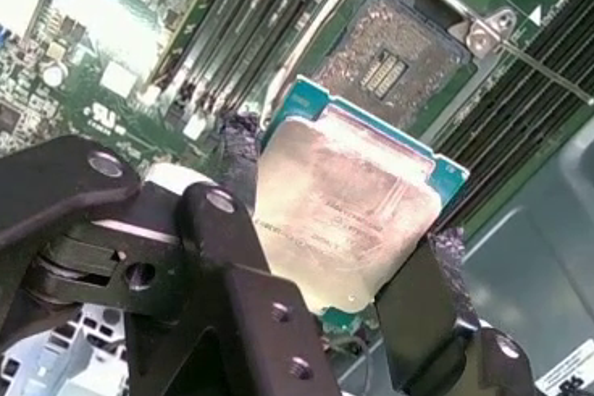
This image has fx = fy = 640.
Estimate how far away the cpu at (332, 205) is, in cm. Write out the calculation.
True size ≈ 4.2 cm
Endpoints: (257, 160), (411, 252)
Size in pixels = sqrt((411 - 257)^2 + (252 - 160)^2) = 179 px
Distance = focal length * true size / size in pixels = 640 * 4.2 / 179 = 15.0 cm
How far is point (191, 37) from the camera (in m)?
0.267
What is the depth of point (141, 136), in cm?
30.0
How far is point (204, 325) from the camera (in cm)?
8.9
